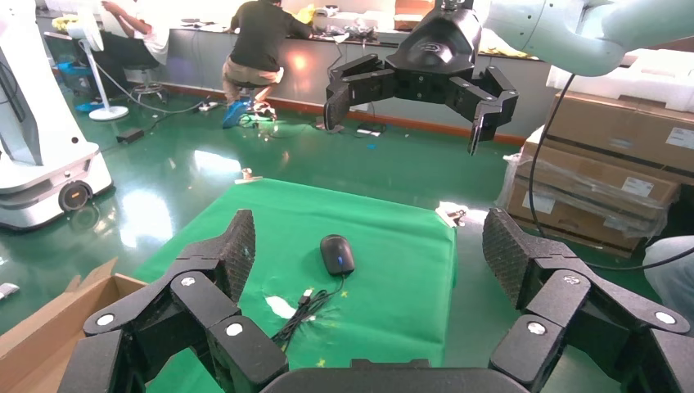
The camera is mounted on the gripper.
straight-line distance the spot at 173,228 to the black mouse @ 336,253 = 1.60 m
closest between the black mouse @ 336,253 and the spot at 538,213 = the black mouse @ 336,253
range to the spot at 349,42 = 3.05 m
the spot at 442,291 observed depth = 0.67 m
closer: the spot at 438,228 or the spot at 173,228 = the spot at 438,228
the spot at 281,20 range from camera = 2.93 m
